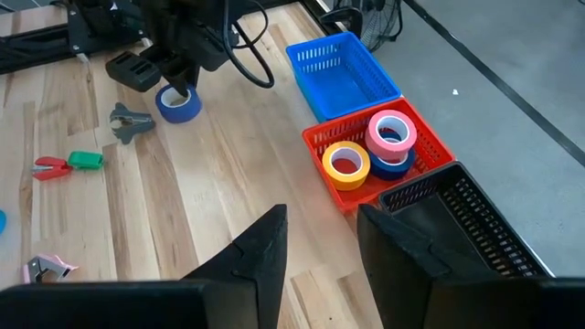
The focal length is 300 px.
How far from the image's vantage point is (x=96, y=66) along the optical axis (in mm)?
505

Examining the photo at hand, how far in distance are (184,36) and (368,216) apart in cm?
34.3

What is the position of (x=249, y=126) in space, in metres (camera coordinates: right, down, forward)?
(-0.072, -0.057, 0.441)

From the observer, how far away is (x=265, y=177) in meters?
0.396

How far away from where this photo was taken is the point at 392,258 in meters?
0.075

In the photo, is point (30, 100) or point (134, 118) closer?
point (134, 118)

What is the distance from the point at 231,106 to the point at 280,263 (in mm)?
407

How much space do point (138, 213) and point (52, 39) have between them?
405mm

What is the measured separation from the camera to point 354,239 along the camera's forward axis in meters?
0.352

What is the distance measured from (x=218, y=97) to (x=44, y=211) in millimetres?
277

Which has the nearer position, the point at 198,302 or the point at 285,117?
the point at 198,302

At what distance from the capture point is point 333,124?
37.3 centimetres

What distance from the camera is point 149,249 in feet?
1.132

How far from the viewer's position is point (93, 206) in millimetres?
372

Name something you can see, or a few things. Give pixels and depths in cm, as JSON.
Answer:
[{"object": "grey staple remover", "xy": [131, 121], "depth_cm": 42.6}, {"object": "black basket", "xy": [475, 219], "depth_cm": 33.5}, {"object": "red basket", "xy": [320, 137], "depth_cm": 38.1}, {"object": "blue basket", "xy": [338, 64], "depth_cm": 50.1}]

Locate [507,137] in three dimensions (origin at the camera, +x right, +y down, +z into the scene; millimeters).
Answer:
(1084, -139, 1505)

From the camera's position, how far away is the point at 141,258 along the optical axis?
34.0 centimetres

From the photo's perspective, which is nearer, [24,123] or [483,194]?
[483,194]
